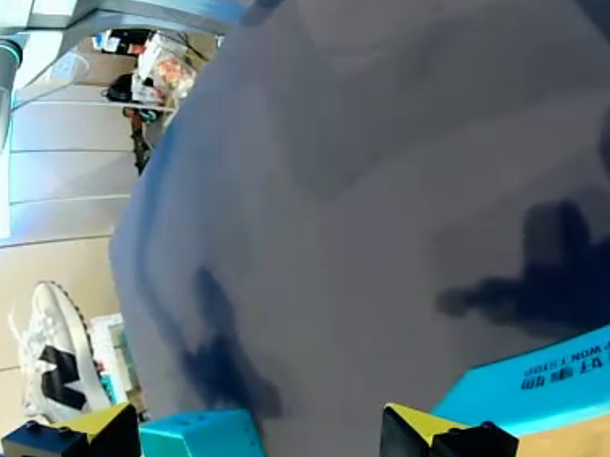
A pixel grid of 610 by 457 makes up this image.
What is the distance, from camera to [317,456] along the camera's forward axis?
43.7cm

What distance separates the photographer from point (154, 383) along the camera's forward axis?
0.898 metres

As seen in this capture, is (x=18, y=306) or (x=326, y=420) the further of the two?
(x=18, y=306)

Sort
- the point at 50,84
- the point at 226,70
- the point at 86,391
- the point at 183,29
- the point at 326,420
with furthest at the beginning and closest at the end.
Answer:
the point at 50,84 → the point at 183,29 → the point at 226,70 → the point at 326,420 → the point at 86,391

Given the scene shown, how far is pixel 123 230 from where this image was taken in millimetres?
993

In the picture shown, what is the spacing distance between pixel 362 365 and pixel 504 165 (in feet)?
0.917

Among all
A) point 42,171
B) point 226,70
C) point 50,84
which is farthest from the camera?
point 50,84

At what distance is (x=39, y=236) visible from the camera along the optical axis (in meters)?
1.816

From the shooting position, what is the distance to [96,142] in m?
2.432

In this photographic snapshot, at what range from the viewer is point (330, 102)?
0.420m

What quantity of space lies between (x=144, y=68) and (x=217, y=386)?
2.462 metres

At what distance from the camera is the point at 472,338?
0.300 metres

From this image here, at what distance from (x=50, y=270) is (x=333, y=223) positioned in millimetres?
2244

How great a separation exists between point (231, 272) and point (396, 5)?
483 mm

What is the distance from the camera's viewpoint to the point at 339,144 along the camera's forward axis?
411 millimetres

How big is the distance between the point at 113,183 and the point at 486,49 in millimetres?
2770

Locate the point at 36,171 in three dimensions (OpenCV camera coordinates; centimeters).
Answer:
(-198.4, -52.1, 197.4)

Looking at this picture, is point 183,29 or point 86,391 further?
point 183,29

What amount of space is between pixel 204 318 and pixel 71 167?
234.5cm

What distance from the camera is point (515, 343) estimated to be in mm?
267

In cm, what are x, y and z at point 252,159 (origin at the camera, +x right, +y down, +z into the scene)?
(-8.0, -11.0, 52.6)

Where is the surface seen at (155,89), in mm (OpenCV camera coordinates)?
(-1122, -1140, 2359)
